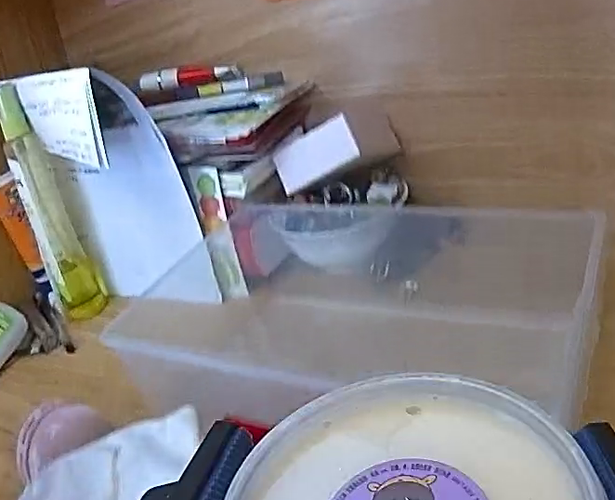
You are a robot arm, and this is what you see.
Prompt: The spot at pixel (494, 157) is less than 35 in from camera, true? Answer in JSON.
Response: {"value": true}

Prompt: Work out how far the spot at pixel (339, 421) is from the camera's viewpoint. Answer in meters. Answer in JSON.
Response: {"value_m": 0.10}

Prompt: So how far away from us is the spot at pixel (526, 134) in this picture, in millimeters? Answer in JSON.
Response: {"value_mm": 408}

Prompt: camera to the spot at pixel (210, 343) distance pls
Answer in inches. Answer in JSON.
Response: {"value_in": 16}

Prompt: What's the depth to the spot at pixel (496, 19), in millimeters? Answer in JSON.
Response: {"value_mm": 376}

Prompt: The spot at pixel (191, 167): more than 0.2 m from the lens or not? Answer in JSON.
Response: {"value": true}

